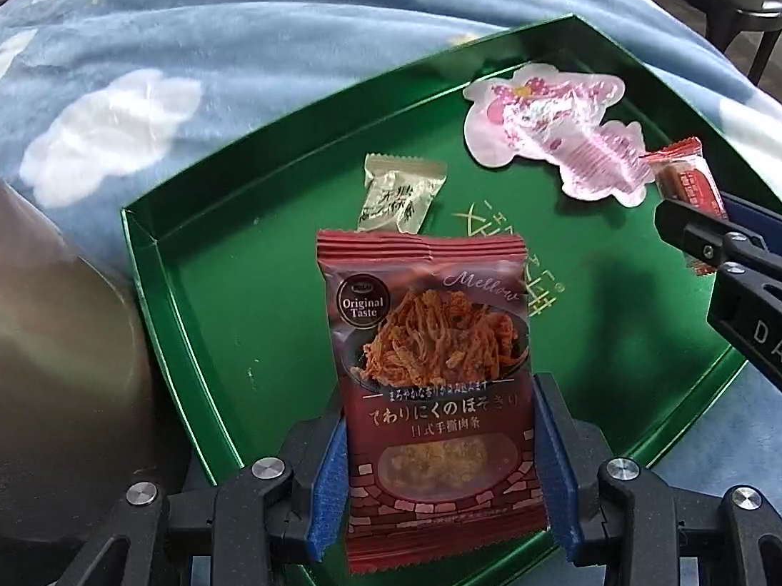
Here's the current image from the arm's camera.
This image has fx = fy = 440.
[INFO] further back: the green tray or the dark red meat-strip packet: The green tray
[INFO] object width the dark red meat-strip packet: 4.8 cm
